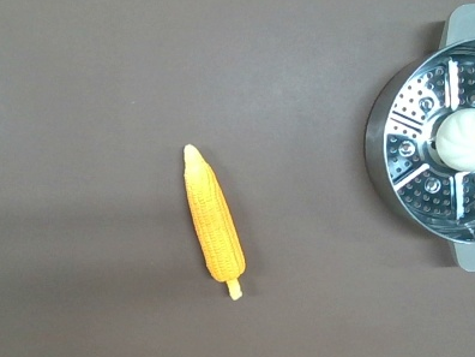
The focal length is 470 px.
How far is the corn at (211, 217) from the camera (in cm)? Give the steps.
Real size ≈ 20.8 cm
Edge pixels: (188, 146), (237, 298)
Size in the image = √((237 − 188)² + (298 − 146)²) = 160 px
Distance from the camera = focal length × real size ÷ size in the image = 470 × 20.8 ÷ 160 = 61.1 cm
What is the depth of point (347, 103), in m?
0.59
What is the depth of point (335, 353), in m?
0.65
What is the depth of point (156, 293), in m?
0.64
